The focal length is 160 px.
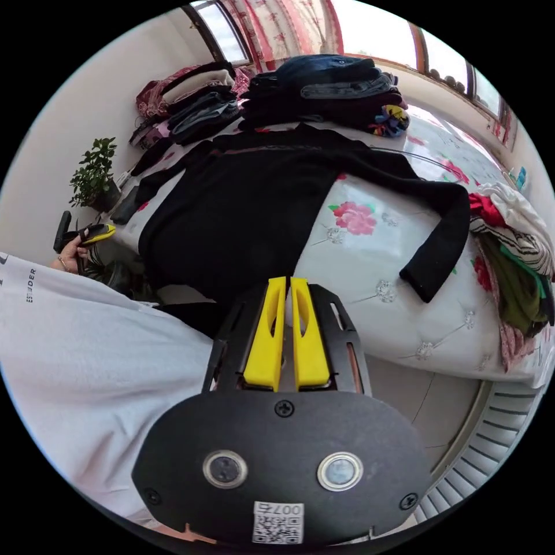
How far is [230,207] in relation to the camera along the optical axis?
0.337 meters

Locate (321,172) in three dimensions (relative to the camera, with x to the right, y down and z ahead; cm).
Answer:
(9.9, -25.1, 31.6)

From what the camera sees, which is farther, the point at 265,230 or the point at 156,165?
the point at 156,165

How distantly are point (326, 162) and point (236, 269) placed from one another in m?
0.325

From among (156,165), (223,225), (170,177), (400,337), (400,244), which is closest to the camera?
(400,337)

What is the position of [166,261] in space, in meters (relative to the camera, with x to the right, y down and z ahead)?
(-0.291, -0.053, 0.364)

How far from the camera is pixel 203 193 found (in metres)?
0.386

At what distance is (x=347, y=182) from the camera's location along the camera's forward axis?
0.305 metres

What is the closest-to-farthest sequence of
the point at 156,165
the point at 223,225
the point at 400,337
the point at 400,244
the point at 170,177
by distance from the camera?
the point at 400,337
the point at 400,244
the point at 223,225
the point at 170,177
the point at 156,165

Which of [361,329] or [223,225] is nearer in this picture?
[361,329]

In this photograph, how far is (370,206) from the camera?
0.899 ft

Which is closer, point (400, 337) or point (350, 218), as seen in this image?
point (400, 337)

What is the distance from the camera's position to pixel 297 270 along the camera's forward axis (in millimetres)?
257

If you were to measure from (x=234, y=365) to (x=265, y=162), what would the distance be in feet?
1.592

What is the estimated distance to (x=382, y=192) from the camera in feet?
0.921

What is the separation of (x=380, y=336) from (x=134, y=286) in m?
1.602

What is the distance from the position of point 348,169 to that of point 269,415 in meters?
0.430

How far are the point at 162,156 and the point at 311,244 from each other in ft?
4.220

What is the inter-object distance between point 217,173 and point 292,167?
0.793 ft

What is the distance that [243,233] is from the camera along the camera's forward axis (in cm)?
30.5

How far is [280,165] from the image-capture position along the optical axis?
358 millimetres

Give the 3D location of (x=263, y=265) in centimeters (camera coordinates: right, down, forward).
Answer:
(-2.4, -2.8, 27.4)

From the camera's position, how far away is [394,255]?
0.760 ft
